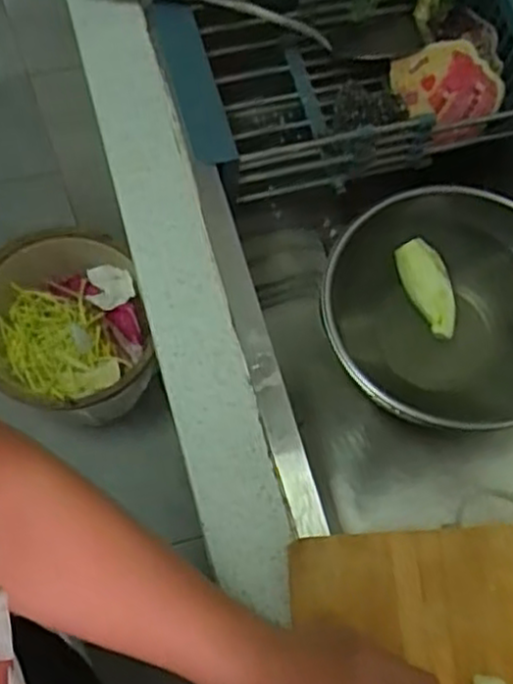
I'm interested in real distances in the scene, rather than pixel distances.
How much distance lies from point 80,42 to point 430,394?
469 millimetres

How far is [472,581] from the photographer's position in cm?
50.6

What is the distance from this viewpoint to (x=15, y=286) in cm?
120.1

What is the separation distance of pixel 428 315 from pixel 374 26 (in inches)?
13.10

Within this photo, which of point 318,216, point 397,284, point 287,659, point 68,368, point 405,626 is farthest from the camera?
point 68,368

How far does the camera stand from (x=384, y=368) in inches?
27.93

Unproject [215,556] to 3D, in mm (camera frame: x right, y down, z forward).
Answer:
(-30, 157, 525)

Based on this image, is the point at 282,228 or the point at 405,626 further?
the point at 282,228

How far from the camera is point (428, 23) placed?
0.796 meters

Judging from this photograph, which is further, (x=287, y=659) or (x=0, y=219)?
(x=0, y=219)

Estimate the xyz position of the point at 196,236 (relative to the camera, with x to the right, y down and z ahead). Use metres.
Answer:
(-0.051, -0.089, 0.621)

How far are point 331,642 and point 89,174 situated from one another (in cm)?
91.0

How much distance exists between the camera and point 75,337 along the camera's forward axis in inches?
46.91

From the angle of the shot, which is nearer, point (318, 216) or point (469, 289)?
point (469, 289)

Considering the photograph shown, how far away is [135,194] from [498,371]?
0.385 m

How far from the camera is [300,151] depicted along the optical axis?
69.9 centimetres

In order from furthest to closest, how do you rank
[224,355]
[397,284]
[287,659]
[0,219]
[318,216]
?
[0,219] → [318,216] → [397,284] → [224,355] → [287,659]

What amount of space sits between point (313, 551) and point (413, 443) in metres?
0.292

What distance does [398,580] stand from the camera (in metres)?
0.504

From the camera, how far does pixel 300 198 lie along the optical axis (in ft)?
2.953

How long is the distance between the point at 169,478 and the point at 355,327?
0.679 meters

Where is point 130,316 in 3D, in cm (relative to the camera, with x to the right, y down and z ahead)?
(-20.6, -4.2, 119.9)

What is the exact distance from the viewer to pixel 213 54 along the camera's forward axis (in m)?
0.793
